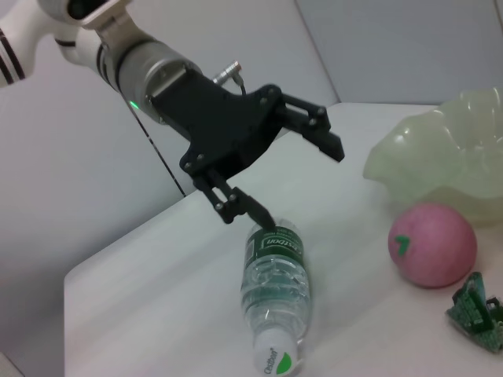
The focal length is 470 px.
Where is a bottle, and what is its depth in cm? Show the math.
Pixel: (275, 288)
Opposite edges: (242, 297), (309, 297)
Size in the image = 309 - 242 = 67 px
True size ≈ 5.6 cm
Depth = focal length · true size / size in the image = 470 · 5.6 / 67 = 39.3 cm
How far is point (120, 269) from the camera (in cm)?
71.5
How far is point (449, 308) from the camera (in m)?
0.352
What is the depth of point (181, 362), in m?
0.447
